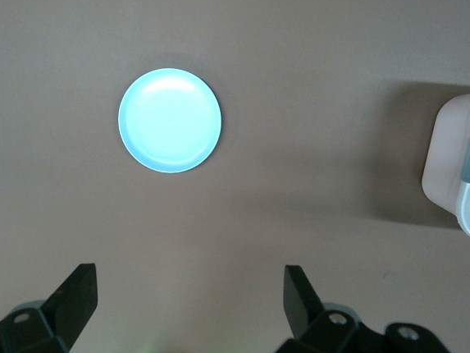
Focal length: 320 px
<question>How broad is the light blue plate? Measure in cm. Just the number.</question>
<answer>18.6</answer>
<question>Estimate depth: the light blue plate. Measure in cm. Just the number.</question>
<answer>57.9</answer>
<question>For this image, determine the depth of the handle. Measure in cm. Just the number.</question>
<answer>49.2</answer>
